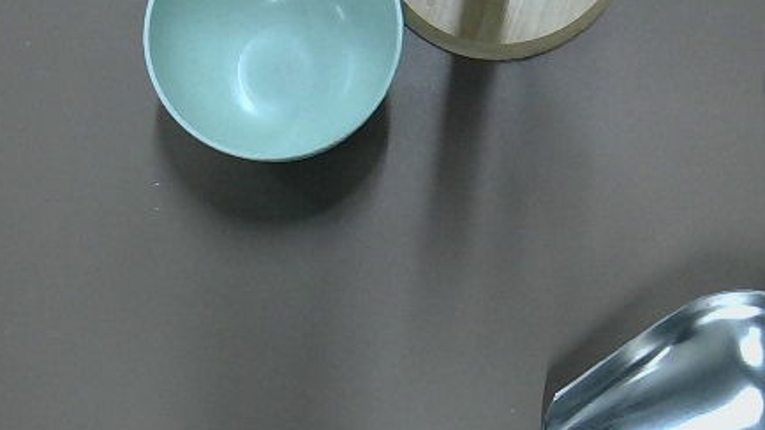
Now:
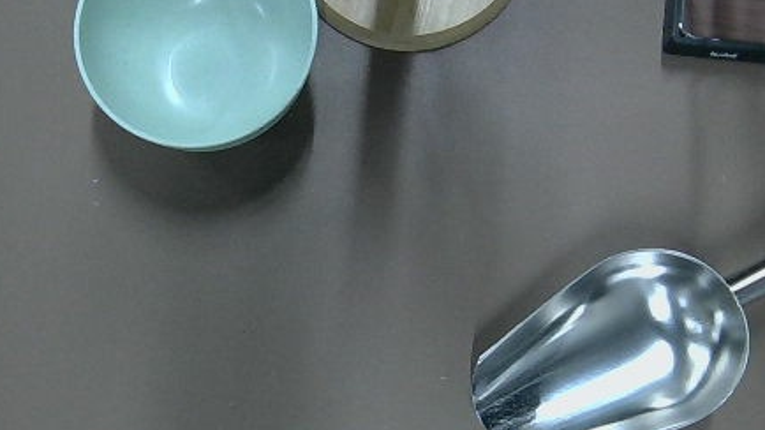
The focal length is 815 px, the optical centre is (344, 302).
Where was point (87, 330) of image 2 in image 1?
[142, 340]
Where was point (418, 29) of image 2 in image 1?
[505, 37]
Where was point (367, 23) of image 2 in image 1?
[450, 29]
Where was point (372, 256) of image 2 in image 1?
[444, 277]
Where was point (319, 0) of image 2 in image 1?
[403, 3]
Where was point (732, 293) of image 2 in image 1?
out of view
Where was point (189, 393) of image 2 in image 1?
[246, 412]
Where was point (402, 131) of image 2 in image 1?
[482, 145]
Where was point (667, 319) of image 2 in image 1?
[758, 364]
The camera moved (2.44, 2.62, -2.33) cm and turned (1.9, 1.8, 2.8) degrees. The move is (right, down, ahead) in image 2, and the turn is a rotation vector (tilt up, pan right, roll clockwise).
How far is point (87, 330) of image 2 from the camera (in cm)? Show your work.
Match in image 1: (142, 340)
Lens distortion: small
Corrected for the turn = (142, 340) rotated by (-1.9, -1.8, -2.8) degrees = (117, 378)
Parallax in y = 378 - 330 = 48 px
Pixels from centre = 378 - 302 = 76 px
Depth = (focal length * move down - pixels from centre * move ahead) / parallax = (815 * 2.62 - 76 * (-2.33)) / 48 = (2135.3 - (-177.08)) / 48 = 2312.38 / 48 = 48.2 cm
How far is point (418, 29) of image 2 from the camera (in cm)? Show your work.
Match in image 1: (505, 37)
Lens distortion: small
Corrected for the turn = (505, 37) rotated by (-1.9, -1.8, -2.8) degrees = (465, 61)
Parallax in x = 465 - 418 = 47 px
Pixels from centre = 465 - 344 = 121 px
Depth = (focal length * move right - pixels from centre * move ahead) / parallax = (815 * 2.44 - 121 * (-2.33)) / 47 = (1988.6 - (-281.93)) / 47 = 2270.53 / 47 = 48.3 cm
